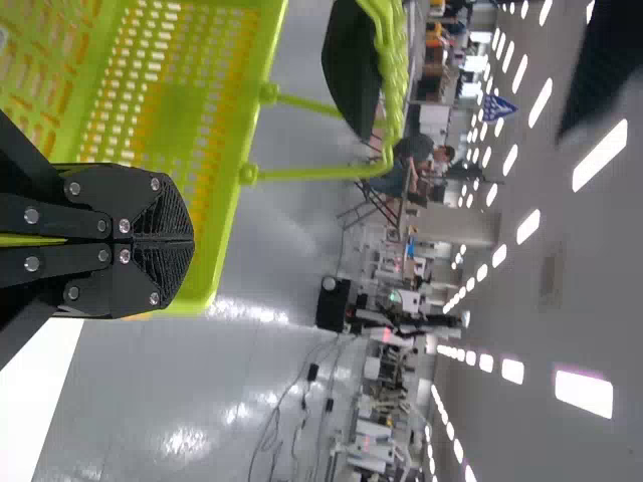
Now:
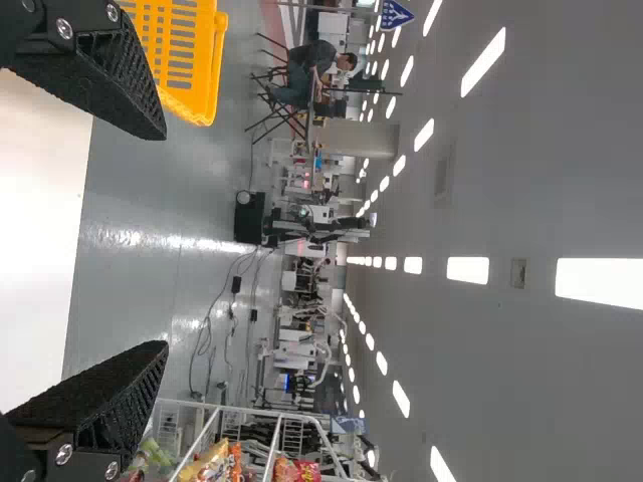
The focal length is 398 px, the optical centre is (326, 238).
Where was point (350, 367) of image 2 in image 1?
[434, 475]
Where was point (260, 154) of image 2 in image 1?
[351, 238]
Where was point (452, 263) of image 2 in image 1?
[562, 379]
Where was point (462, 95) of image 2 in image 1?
[574, 189]
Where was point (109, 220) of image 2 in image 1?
hidden
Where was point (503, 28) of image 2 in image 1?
[624, 121]
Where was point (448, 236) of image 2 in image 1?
[557, 345]
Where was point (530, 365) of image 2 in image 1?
out of view
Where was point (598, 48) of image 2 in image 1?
out of view
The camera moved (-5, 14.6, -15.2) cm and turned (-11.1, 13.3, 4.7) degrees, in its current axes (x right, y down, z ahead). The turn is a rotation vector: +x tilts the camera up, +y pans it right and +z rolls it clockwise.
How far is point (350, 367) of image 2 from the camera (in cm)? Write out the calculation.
Match in image 1: (434, 475)
Lens distortion: small
Corrected for the turn = (434, 475) rotated by (11.1, -13.3, -4.7) degrees = (348, 369)
Parallax in x = 348 - 350 = -2 px, too small to triangulate
Depth ≈ 977.9 cm
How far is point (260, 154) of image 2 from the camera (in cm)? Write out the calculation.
Match in image 1: (351, 238)
Lens distortion: small
Corrected for the turn = (351, 238) rotated by (11.1, -13.3, -4.7) degrees = (254, 161)
Parallax in y = 161 - 154 = 7 px, too small to triangulate
Depth ≈ 559.4 cm
